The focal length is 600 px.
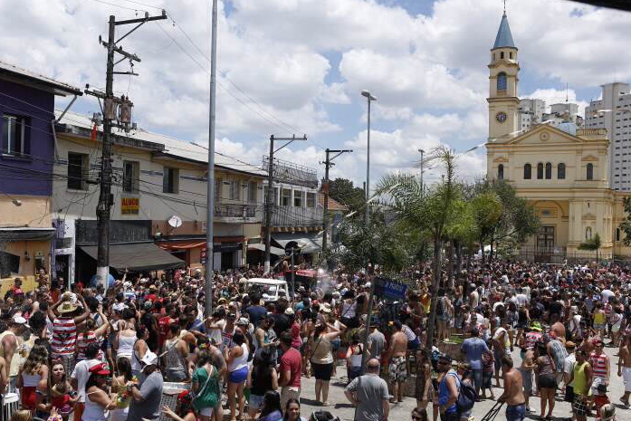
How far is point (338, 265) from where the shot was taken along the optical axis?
16.8 metres

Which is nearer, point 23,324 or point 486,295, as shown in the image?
point 23,324

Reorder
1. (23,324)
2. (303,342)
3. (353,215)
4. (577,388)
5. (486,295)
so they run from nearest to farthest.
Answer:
(23,324) < (577,388) < (303,342) < (353,215) < (486,295)

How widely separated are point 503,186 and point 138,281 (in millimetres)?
41228

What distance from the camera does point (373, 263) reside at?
13715 millimetres

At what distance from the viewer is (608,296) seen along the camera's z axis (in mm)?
18606

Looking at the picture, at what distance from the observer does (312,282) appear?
22.2 meters

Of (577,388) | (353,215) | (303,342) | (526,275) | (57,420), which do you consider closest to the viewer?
(57,420)

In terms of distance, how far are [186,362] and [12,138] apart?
13549 mm

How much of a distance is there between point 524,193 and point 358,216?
5262 cm

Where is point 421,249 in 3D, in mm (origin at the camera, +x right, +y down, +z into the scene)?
(3007, 1106, 17076)

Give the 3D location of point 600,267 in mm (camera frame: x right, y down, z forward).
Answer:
(18900, 3781, 39875)

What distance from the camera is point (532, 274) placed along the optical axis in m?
28.3

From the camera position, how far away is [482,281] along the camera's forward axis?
23182 millimetres

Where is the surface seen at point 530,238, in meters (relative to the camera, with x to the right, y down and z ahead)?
(21.79, 2.85, 61.10)

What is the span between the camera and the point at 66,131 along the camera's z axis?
2013 centimetres

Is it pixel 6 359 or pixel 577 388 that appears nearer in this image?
pixel 6 359

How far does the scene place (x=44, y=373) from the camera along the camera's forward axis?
7.19m

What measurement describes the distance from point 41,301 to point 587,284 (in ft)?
62.3

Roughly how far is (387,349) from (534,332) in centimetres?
291

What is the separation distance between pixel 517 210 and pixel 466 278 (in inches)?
1184

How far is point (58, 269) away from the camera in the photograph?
20.1 meters

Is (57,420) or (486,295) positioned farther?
(486,295)
